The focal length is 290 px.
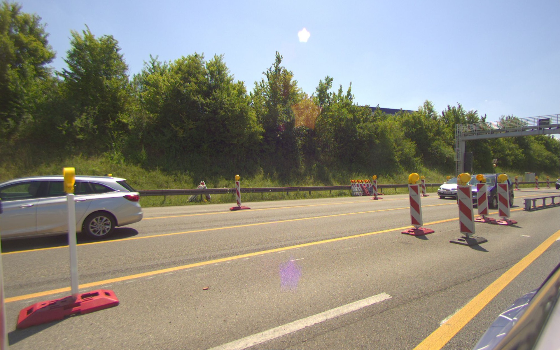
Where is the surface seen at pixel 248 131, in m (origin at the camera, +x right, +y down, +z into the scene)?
(-2.30, -3.23, 24.19)

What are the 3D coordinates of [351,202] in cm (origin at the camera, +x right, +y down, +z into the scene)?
(407, 164, 1578)

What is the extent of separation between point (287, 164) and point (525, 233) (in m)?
19.8

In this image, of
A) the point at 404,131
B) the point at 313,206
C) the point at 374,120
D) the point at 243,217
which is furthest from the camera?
the point at 404,131

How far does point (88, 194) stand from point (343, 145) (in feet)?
91.7

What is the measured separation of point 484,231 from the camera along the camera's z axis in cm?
772

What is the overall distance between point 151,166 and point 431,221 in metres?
17.3

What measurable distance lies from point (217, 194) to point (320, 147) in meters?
15.0

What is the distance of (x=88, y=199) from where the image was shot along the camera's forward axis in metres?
6.75

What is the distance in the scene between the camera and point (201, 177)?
2019 cm

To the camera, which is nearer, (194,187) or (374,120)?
(194,187)

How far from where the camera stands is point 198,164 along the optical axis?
71.4 feet

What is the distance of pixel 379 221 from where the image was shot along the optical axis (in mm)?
9322

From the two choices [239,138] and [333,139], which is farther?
[333,139]

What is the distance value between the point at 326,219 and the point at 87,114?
20.3 metres

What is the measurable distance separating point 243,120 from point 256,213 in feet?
47.2

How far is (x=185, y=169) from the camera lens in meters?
21.1

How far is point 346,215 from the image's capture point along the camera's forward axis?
10.9 metres

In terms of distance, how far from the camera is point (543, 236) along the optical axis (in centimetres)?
700

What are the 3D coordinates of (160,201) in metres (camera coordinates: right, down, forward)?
(-6.04, 1.47, 15.12)

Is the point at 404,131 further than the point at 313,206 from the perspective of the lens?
Yes

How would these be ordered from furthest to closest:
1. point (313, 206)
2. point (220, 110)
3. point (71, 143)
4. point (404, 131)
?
point (404, 131)
point (220, 110)
point (71, 143)
point (313, 206)

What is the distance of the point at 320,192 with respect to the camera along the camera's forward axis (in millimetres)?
20890
